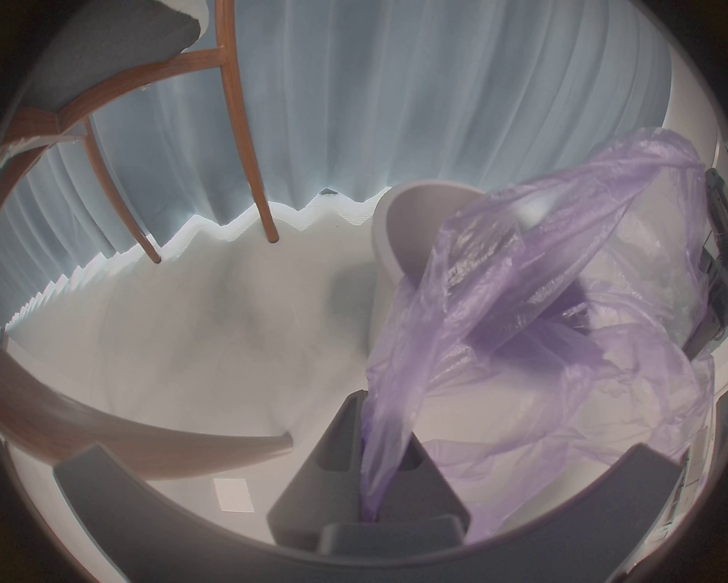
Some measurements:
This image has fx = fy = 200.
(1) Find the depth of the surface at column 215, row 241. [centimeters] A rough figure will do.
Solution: 44 centimeters.
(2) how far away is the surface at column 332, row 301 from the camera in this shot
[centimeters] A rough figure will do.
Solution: 38 centimeters.
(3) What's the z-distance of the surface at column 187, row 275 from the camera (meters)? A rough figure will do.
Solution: 0.37 meters.
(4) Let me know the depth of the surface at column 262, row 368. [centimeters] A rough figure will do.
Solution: 29 centimeters.
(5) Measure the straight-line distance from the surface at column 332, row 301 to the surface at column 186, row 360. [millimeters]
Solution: 303 millimeters.
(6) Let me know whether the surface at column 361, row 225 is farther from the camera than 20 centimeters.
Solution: Yes.
